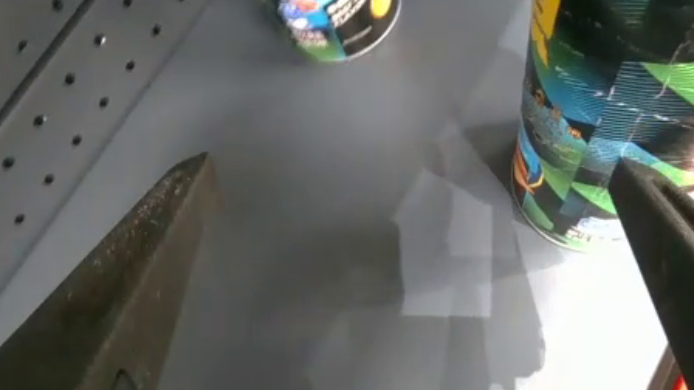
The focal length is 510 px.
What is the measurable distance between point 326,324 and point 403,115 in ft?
0.336

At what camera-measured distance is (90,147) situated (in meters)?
0.274

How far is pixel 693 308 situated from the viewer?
0.293ft

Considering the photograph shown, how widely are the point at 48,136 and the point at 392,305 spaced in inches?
7.32

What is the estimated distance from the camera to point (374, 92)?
0.247m

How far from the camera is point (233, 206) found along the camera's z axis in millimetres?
246

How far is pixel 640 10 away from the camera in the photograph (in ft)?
0.263

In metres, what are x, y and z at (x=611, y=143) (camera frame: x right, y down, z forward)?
(0.063, -0.012, 0.116)

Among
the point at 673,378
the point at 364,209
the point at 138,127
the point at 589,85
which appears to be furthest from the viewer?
the point at 138,127

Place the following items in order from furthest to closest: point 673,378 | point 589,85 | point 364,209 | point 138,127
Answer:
point 138,127, point 364,209, point 673,378, point 589,85

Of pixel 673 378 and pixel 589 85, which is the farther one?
pixel 673 378

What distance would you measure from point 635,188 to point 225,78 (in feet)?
0.707

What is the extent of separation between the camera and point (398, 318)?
210mm

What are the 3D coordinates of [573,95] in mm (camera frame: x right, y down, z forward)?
(50, -22, 109)

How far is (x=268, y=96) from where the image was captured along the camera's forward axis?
0.261 m

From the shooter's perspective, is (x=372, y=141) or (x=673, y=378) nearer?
(x=673, y=378)

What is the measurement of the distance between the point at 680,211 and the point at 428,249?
0.399 ft

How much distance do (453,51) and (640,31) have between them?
166 mm

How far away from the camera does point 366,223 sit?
22.7cm

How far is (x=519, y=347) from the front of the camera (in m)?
0.195

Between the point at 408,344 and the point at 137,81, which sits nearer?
the point at 408,344

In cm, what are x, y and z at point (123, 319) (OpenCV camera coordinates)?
(-3.5, 2.0, 8.2)

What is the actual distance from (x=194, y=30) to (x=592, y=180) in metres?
0.234
